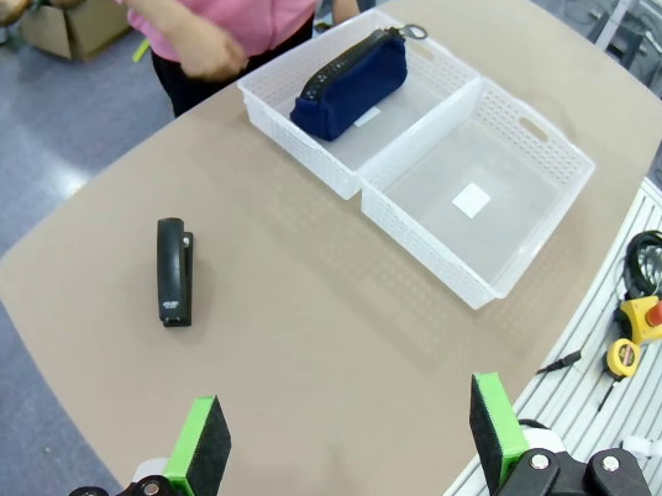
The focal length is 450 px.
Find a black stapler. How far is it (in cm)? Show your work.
Position in the image: (175, 243)
Edge pixels: (175, 219), (175, 325)
Size in the image = 325 - 219 = 106 px
Real size ≈ 11.8 cm
Depth = focal length × real size / size in the image = 450 × 11.8 / 106 = 50.1 cm
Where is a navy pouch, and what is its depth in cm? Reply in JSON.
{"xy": [369, 70], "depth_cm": 59.6}
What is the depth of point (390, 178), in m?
0.575
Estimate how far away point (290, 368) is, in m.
0.484
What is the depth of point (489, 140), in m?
0.634
